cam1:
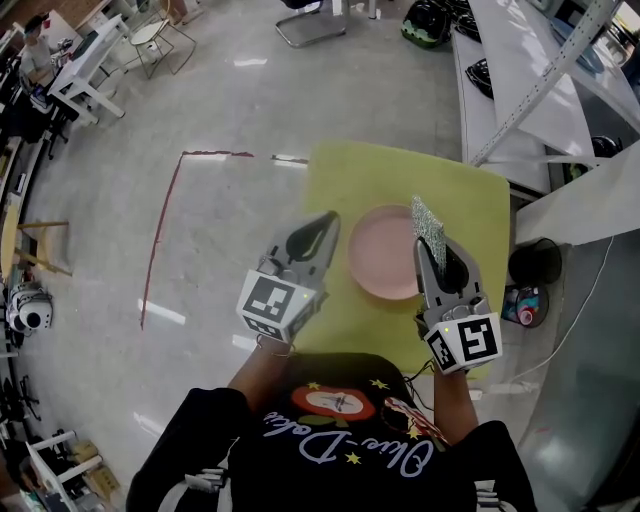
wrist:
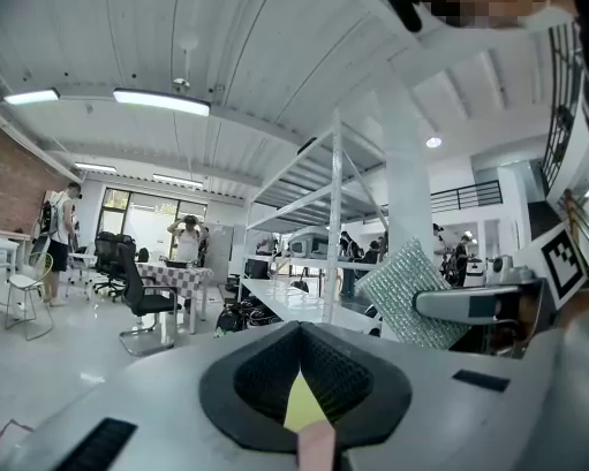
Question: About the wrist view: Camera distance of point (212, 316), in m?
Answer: 2.45 meters.

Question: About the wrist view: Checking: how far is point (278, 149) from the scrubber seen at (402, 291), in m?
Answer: 3.30 meters.

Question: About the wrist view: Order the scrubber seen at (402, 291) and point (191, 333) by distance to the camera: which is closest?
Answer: The scrubber seen at (402, 291).

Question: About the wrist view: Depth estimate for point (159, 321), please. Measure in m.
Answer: 1.90 meters.

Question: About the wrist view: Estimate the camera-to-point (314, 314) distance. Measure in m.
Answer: 1.26 meters.

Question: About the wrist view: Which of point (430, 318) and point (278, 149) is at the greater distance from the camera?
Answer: Point (278, 149).

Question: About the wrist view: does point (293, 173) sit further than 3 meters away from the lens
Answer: Nope.

